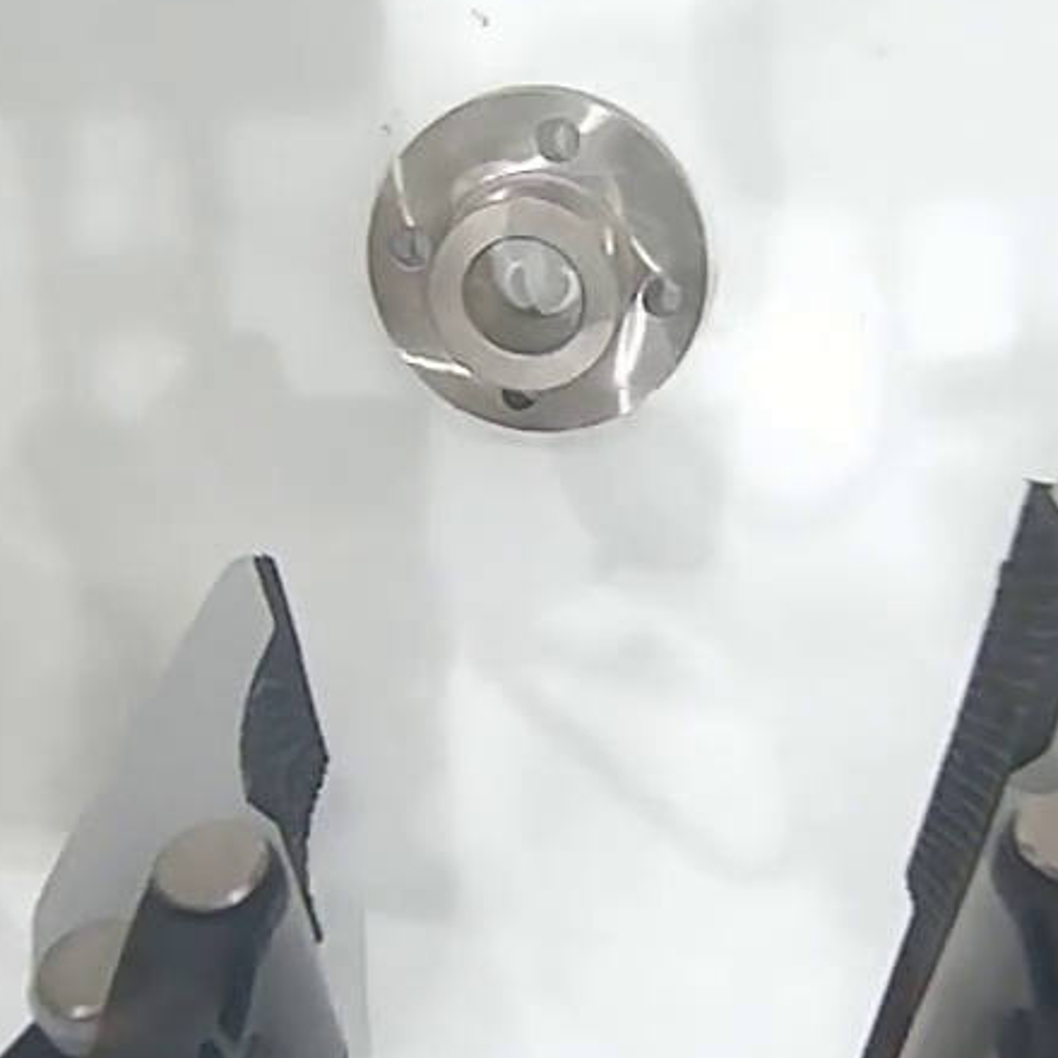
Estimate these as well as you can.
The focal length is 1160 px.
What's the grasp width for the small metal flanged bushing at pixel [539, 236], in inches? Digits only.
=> 2.1
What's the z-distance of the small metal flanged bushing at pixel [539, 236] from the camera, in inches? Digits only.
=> 7.1
